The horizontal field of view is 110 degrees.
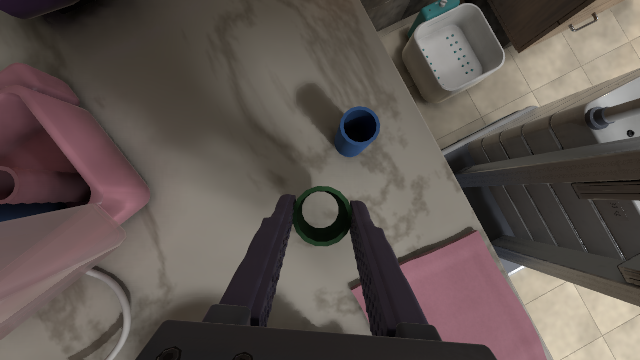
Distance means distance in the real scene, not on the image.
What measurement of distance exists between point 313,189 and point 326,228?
0.203ft

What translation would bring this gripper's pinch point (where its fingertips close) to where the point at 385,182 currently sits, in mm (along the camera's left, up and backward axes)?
(-70, 18, -81)

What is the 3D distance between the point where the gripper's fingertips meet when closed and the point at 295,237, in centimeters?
9.0

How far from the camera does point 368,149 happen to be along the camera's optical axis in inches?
9.83

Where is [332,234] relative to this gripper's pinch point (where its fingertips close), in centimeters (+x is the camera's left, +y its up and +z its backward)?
(-0.8, -1.9, 0.3)

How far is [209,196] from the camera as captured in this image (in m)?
0.24

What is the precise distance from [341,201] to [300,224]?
3.4 centimetres

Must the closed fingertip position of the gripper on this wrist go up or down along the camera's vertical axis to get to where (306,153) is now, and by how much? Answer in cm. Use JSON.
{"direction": "up", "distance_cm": 5.0}

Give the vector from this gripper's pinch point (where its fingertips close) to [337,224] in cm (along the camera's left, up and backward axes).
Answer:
(-1.3, -1.6, -1.6)

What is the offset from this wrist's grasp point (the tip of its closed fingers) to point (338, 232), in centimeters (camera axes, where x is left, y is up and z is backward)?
(-1.1, -1.6, 1.1)

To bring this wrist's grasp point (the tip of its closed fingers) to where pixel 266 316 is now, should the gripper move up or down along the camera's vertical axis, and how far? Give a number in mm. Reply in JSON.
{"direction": "down", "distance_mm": 27}

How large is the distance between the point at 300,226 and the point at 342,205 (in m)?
0.04

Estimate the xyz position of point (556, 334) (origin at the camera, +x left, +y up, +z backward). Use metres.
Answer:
(-1.135, -0.742, -1.085)

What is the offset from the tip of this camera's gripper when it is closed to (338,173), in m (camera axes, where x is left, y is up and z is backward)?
(-0.019, 0.028, -0.080)

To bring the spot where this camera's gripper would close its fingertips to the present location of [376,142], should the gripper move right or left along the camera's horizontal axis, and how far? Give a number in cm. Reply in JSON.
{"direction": "right", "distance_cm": 6.1}

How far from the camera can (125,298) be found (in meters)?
0.22

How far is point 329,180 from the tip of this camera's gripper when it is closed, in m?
0.08

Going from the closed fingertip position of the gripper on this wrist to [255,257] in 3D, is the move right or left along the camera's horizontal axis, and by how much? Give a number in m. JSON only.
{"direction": "left", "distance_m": 0.028}

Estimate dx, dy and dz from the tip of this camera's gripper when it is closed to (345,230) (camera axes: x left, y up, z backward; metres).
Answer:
(-0.015, -0.013, 0.019)

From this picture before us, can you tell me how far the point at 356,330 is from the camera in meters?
0.24
